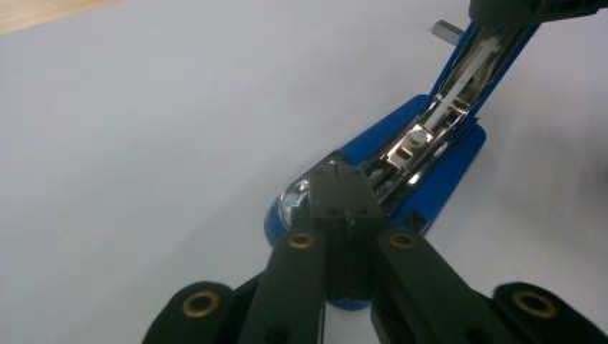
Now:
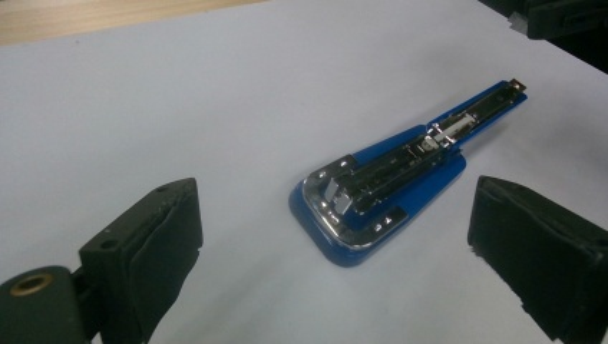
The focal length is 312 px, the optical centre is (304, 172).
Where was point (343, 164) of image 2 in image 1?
[331, 162]
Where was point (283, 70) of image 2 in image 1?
[239, 56]
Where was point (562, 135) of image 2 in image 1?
[585, 81]
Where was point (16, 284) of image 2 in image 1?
on the gripper
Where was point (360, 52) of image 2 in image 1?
[331, 20]
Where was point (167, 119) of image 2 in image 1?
[88, 143]
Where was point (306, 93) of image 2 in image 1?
[271, 80]
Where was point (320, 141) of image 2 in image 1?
[297, 137]
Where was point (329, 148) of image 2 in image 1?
[309, 144]
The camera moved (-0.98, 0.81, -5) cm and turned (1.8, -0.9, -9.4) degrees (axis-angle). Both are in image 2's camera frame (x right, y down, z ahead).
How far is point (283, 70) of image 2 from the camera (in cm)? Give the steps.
In image 1: (239, 56)
Lens distortion: small
With the camera's turn undone = (239, 56) rotated by (-1.8, 0.9, 9.4) degrees = (264, 59)
Parallax in x = 264 - 283 = -19 px
Pixels from centre = 264 - 304 = -40 px
Depth = (focal length × move right - pixels from centre × move ahead) / parallax = (312 × (-0.98) - (-40) × (-5)) / (-19) = (-305.76 - 200) / (-19) = -505.76 / (-19) = 26.6 cm
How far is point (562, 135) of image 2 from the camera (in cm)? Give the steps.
In image 1: (585, 81)
Lens distortion: small
With the camera's turn undone = (585, 81) rotated by (-1.8, 0.9, 9.4) degrees = (603, 138)
Parallax in x = 603 - 562 = 41 px
Pixels from centre = 603 - 304 = 299 px
Depth = (focal length × move right - pixels from centre × move ahead) / parallax = (312 × (-0.98) - 299 × (-5)) / 41 = (-305.76 - (-1495)) / 41 = 1189.24 / 41 = 29.0 cm
